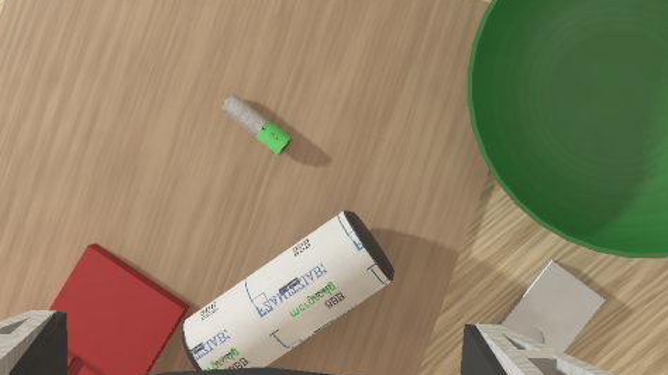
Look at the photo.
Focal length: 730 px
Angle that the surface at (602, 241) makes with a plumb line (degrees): 24
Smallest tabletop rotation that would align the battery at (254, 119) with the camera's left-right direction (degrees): 38
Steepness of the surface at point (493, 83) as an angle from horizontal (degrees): 46
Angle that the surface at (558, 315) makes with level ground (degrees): 0
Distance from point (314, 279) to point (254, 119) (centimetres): 11.6
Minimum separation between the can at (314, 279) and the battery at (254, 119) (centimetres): 5.7
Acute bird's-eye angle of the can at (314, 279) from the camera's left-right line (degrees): 35
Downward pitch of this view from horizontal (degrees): 86
